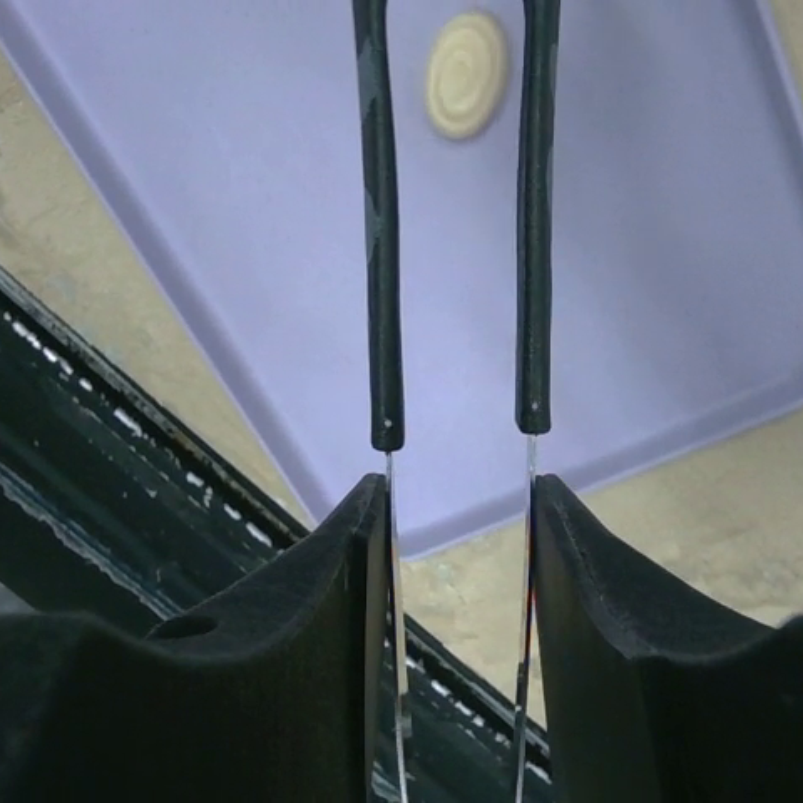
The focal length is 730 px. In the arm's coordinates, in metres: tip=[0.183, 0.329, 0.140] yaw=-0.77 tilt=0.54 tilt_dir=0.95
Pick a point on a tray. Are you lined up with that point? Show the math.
Tray: at (193, 91)
Where the gripper would land: (498, 332)
Offset right in the picture ≈ -0.104 m
Offset up in the picture ≈ 0.083 m
Picture right, in the arm's axes = (cos(yaw), sin(yaw)) = (cos(-0.77), sin(-0.77)) = (0.718, -0.696)
Picture up, in the arm's axes = (-sin(yaw), cos(yaw)) = (0.696, 0.718)
Move = offset right · picture right + offset up · picture up = -0.104 · (0.718, -0.696) + 0.083 · (0.696, 0.718) = (-0.017, 0.132) m
Goal = tip + move = (0.183, 0.329) + (-0.017, 0.132) = (0.166, 0.461) m
Length of the move = √((-0.017)² + 0.132²) = 0.133 m
Lined up (within 0.02 m)? 0.133 ≥ 0.02, so no
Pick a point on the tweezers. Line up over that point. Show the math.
Tweezers: at (537, 385)
Where the gripper would land: (498, 332)
Offset right in the picture ≈ 0.015 m
Offset up in the picture ≈ 0.023 m, after correcting for the viewing angle (in raw pixels, the point is below the landing spot)
Picture right, in the arm's axes = (cos(yaw), sin(yaw)) = (cos(-0.77), sin(-0.77)) = (0.718, -0.696)
Picture up, in the arm's axes = (-sin(yaw), cos(yaw)) = (0.696, 0.718)
Move = offset right · picture right + offset up · picture up = 0.015 · (0.718, -0.696) + 0.023 · (0.696, 0.718) = (0.027, 0.006) m
Goal = tip + move = (0.183, 0.329) + (0.027, 0.006) = (0.210, 0.335) m
Length of the move = √(0.027² + 0.006²) = 0.028 m
Already lined up (within 0.02 m)? 0.028 ≥ 0.02, so no
